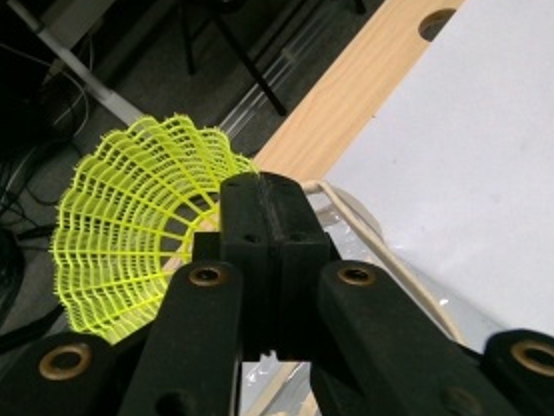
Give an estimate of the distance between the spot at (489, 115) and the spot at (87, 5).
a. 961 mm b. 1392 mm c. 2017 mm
b
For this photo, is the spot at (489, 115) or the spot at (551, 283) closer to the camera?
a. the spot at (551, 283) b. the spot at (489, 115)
a
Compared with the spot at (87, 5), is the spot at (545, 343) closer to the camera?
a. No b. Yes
b
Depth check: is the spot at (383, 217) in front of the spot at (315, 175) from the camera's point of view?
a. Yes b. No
a
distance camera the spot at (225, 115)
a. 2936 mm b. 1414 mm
b
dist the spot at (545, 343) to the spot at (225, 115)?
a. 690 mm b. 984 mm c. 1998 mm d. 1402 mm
d
